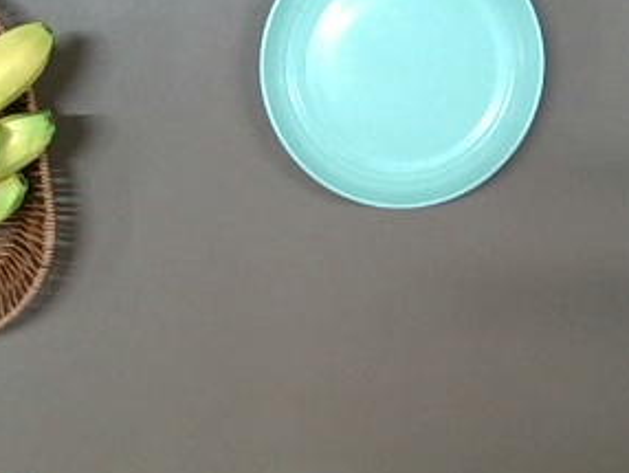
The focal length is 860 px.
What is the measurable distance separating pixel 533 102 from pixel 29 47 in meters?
0.345

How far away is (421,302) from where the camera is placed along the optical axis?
0.653m

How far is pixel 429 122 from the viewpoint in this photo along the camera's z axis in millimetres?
615

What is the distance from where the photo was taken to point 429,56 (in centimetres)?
60.5

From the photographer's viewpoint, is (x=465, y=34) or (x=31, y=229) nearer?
(x=465, y=34)

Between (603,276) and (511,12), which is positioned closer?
(511,12)

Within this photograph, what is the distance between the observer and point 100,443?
69.9cm

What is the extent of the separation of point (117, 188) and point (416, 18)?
0.256m

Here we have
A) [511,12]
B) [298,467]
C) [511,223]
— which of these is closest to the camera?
[511,12]

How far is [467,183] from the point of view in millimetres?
607

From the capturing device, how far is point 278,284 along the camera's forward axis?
658 millimetres

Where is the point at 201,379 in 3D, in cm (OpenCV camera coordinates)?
(-8.9, 11.3, 68.0)

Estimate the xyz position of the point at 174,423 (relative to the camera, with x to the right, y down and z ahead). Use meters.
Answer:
(-0.111, 0.149, 0.691)

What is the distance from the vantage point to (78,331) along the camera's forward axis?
0.678 metres

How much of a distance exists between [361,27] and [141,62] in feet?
0.536

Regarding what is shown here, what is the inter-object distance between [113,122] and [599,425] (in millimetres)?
442

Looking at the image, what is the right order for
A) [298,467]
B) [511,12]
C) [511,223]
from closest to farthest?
[511,12], [511,223], [298,467]

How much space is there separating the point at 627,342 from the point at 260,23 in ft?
1.206

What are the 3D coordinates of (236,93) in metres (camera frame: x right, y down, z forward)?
(-0.057, -0.105, 0.628)

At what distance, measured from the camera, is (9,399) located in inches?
27.39

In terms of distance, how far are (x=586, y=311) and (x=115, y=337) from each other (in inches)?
14.40

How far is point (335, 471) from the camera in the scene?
691mm

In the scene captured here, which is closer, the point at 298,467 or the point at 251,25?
the point at 251,25
